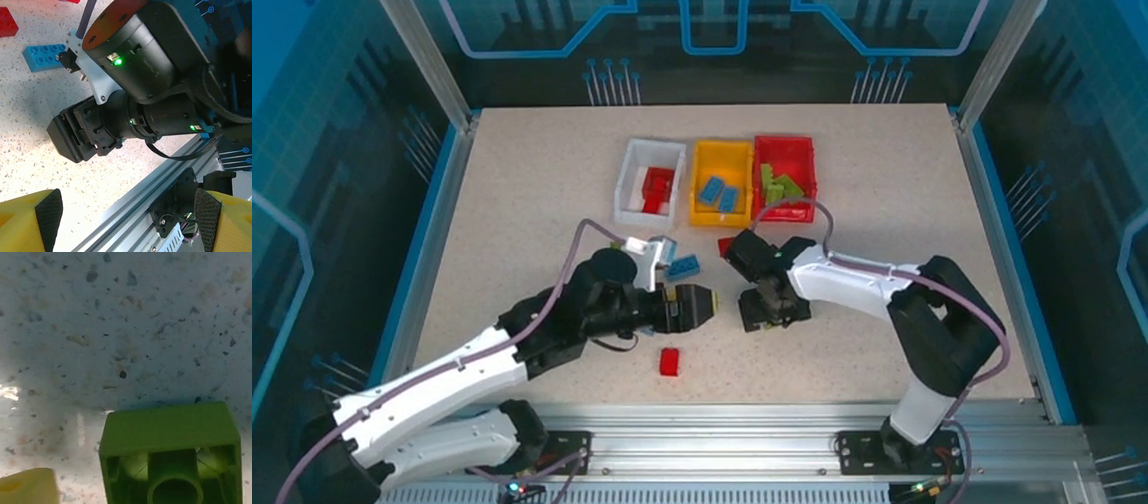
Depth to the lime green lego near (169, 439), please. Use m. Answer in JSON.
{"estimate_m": 0.086}

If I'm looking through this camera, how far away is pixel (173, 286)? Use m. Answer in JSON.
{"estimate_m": 0.090}

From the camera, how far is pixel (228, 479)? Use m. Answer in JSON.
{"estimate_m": 0.093}

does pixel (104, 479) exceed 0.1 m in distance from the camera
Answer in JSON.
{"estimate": false}

